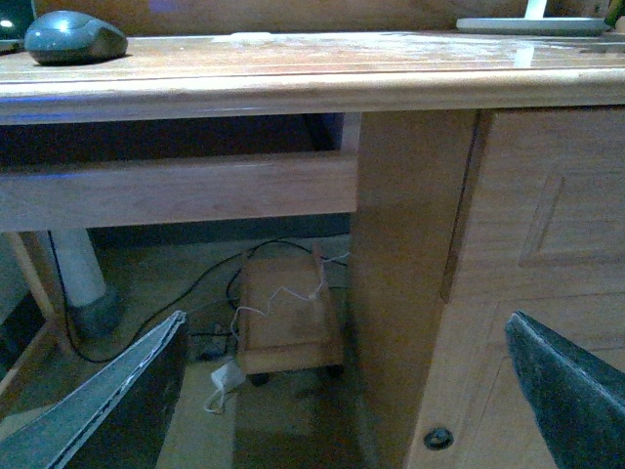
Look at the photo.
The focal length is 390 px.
### From the fingertips, how far forward (along the gripper axis) is the mouse at (75, 38)? Answer in inches.
11.4 inches

### For the mouse at (75, 38), what's the left/right correction for the gripper? Answer in inches.
left by 8.2 inches

